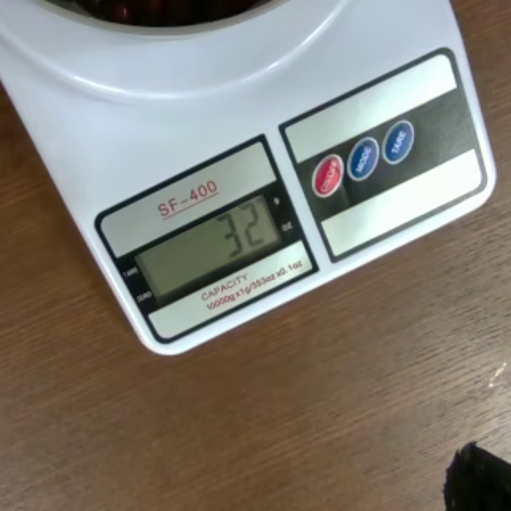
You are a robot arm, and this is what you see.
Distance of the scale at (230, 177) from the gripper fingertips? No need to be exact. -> approx. 0.12 metres
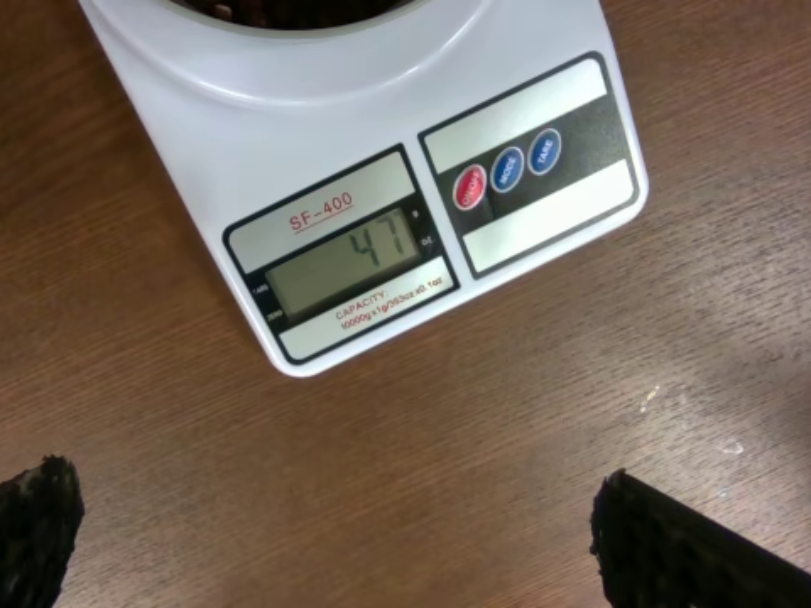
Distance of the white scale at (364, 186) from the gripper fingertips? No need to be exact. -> approx. 0.12 metres
